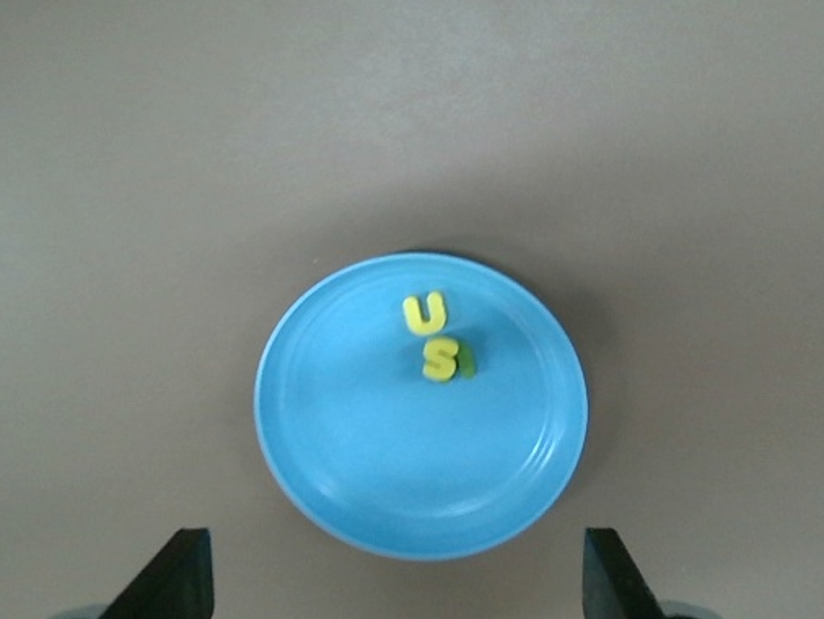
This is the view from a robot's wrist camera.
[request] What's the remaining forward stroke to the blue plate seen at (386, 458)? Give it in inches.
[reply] Approx. 9in.
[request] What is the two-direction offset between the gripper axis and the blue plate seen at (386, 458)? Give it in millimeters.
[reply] It's 24mm left and 57mm down in the gripper's frame.
